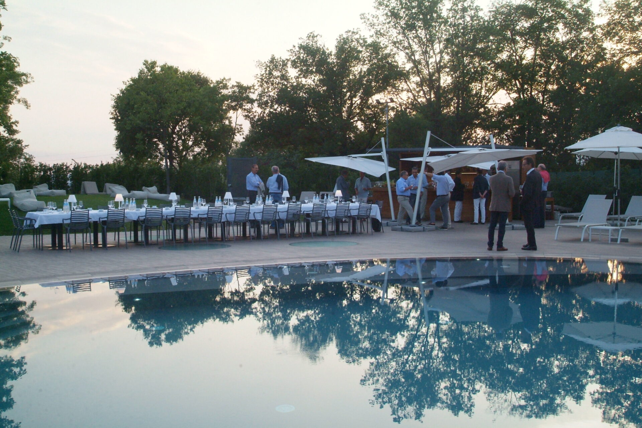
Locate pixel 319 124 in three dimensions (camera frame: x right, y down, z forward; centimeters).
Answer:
(-10, -590, 3597)

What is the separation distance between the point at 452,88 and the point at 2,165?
28.4m

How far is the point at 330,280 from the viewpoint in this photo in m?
8.57

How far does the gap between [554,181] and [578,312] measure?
1882cm

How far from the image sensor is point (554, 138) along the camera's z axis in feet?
107

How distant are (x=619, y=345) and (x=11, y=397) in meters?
5.27

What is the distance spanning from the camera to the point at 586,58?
30703 millimetres

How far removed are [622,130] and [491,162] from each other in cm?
481

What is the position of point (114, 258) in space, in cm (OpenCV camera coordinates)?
(-393, 85, 1041)

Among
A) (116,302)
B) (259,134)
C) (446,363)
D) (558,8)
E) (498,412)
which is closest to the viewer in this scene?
(498,412)

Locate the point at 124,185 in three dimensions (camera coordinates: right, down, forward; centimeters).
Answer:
(-1127, -164, 3147)

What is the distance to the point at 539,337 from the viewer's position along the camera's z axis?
554cm

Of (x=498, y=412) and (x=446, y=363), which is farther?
(x=446, y=363)

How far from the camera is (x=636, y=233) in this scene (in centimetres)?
1477

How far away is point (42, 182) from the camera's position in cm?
2859

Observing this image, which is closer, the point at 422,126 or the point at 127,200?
the point at 127,200

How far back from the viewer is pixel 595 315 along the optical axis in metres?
6.37

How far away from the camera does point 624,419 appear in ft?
12.1

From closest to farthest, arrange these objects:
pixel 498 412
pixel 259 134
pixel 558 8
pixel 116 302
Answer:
pixel 498 412, pixel 116 302, pixel 558 8, pixel 259 134

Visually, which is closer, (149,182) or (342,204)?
(342,204)

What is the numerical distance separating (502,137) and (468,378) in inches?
1322

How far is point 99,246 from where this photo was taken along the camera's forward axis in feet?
40.9

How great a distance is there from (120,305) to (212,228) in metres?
7.35
